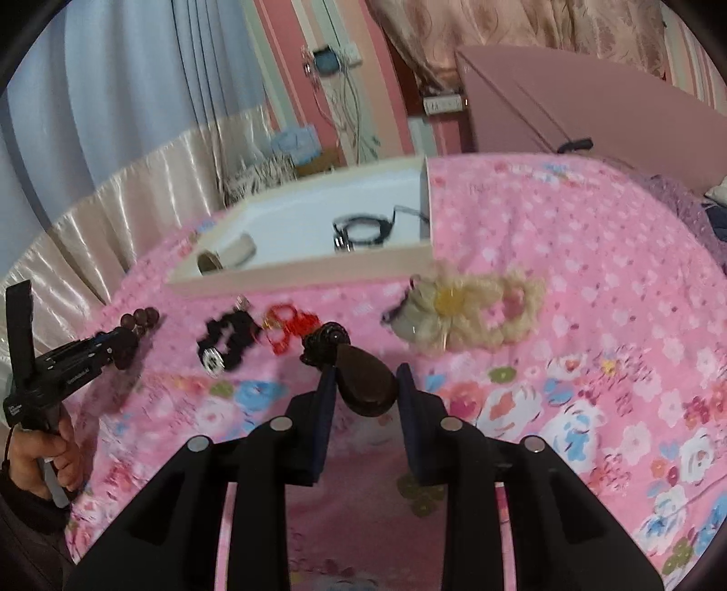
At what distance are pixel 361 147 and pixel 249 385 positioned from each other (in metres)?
1.08

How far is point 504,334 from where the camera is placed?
148 millimetres

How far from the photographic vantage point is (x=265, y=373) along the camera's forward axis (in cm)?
19.1

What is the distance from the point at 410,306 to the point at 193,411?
185 millimetres

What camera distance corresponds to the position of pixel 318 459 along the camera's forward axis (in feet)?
0.22

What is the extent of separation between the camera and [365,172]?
402 millimetres

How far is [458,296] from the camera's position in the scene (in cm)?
16.3

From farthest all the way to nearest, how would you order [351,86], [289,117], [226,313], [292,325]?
[289,117] > [351,86] > [226,313] > [292,325]

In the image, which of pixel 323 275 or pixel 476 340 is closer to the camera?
pixel 476 340

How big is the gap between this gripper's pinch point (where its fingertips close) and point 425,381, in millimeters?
45

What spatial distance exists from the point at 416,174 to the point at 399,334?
0.29 meters

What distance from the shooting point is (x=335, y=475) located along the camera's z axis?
4.88 inches

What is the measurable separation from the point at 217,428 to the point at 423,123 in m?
1.12

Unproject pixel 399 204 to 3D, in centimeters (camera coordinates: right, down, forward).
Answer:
(4.3, -11.7, 33.5)

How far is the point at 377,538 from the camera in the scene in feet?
0.31

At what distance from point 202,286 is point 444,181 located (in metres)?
0.34

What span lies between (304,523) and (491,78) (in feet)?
3.67

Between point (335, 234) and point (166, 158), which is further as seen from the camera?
point (166, 158)

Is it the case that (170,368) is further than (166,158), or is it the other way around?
(166,158)

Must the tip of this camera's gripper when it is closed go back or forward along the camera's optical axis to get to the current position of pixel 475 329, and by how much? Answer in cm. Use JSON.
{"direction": "forward", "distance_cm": 2.1}

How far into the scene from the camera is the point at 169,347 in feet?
0.82

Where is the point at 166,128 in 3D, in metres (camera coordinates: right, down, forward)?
(-0.531, -0.454, 0.503)

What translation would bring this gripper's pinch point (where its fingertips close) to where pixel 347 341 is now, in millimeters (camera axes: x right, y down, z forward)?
(-10, -16, 7)

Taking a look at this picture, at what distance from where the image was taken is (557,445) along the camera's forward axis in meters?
0.10

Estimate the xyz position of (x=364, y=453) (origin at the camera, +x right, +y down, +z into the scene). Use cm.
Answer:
(0.0, 8.1, 13.1)

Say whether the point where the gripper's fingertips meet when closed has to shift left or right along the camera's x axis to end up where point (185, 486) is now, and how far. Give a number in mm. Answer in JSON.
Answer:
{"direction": "left", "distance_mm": 43}

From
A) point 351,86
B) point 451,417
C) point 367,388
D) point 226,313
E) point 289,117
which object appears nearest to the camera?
point 451,417
